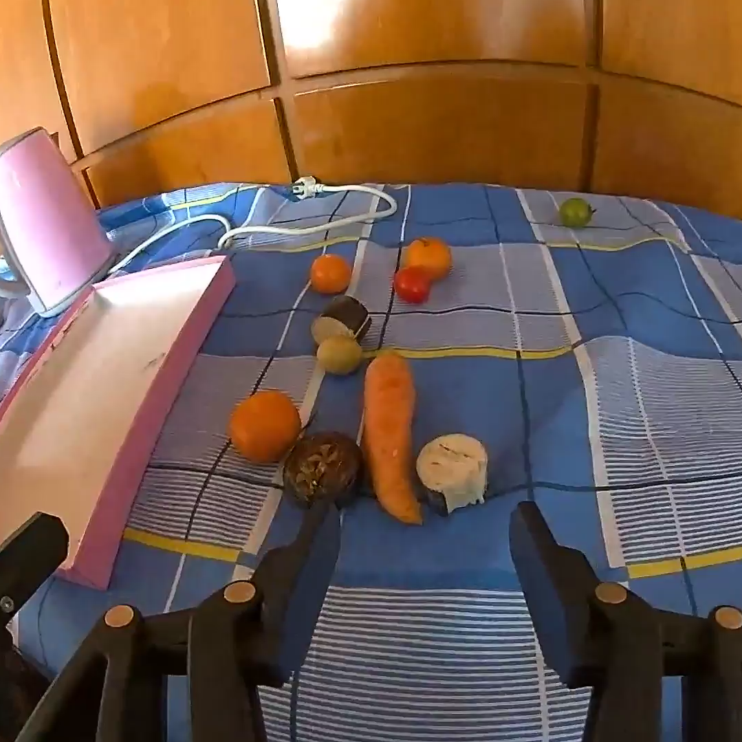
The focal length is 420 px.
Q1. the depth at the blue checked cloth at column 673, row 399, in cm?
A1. 23.8 centimetres.

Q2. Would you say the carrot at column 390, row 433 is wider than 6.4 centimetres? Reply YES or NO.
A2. NO

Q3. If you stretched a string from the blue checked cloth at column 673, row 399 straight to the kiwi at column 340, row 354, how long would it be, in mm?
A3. approx 216 millimetres

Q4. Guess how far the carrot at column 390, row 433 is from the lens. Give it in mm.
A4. Its depth is about 211 millimetres.

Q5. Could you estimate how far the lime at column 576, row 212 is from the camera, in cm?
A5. Looks like 38.6 centimetres.

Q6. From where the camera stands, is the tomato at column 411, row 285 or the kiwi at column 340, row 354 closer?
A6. The kiwi, by the look of it.

